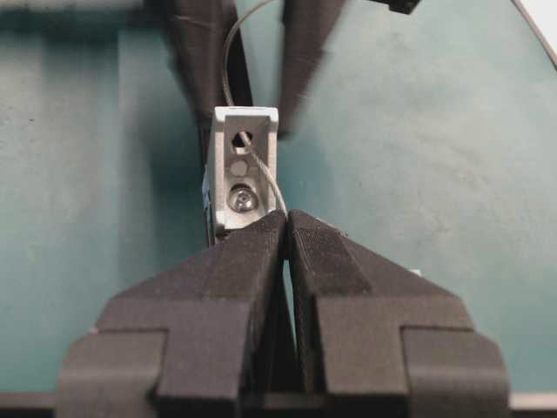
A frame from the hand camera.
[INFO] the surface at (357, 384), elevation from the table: 12.0cm
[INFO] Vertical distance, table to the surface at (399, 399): 12.1cm
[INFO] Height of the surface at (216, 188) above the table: 4.5cm
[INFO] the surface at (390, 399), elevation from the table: 12.0cm
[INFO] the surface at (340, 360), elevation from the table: 11.8cm
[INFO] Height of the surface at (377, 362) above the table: 12.0cm
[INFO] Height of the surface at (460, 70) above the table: 0.0cm
